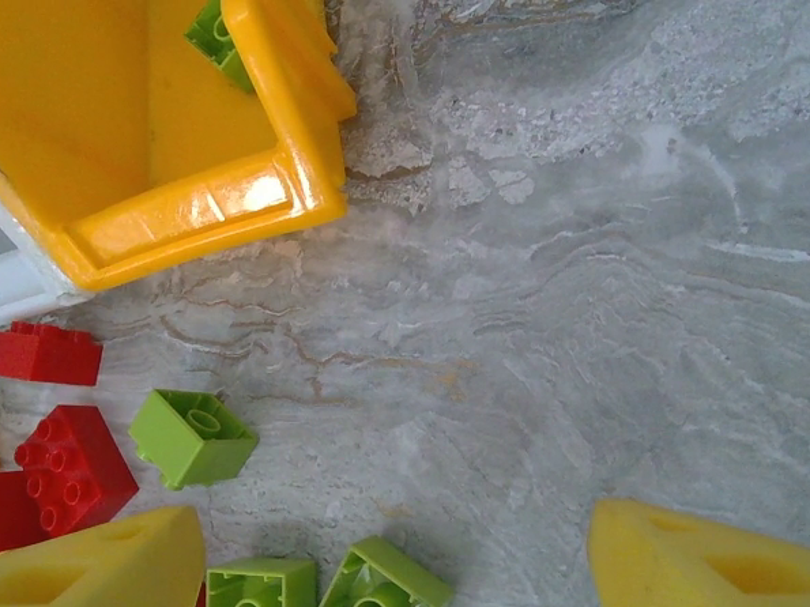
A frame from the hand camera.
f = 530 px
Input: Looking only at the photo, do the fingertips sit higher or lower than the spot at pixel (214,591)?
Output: higher
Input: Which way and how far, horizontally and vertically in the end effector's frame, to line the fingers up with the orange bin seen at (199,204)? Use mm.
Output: 67 mm left, then 32 mm up
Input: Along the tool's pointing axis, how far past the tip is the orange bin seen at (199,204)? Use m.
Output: approximately 0.12 m
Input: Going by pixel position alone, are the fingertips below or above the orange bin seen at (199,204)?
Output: below
